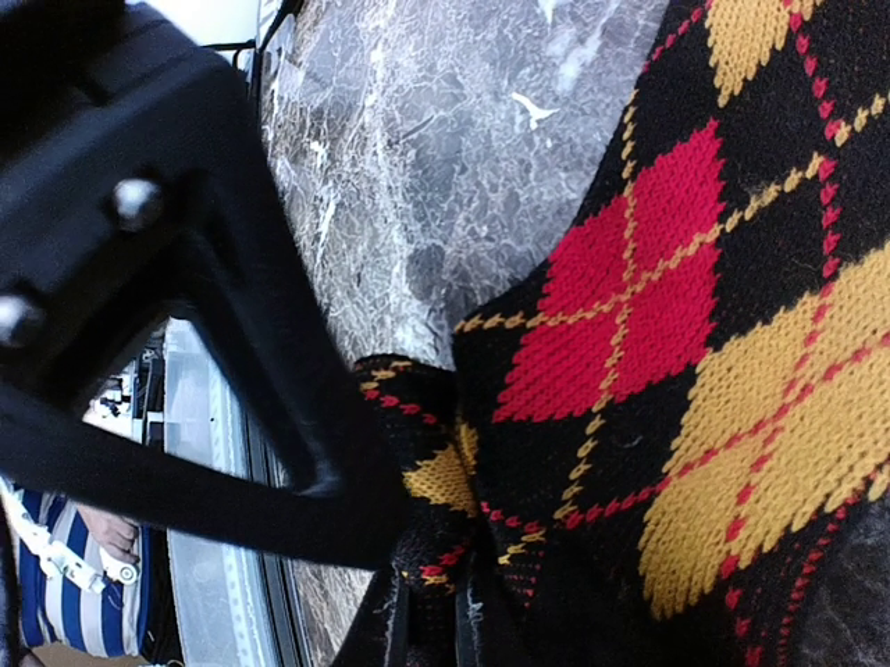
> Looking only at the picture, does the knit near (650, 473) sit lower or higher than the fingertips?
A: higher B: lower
A: higher
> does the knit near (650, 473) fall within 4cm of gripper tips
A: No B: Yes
A: No
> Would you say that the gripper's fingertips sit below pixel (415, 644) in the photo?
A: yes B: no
B: no
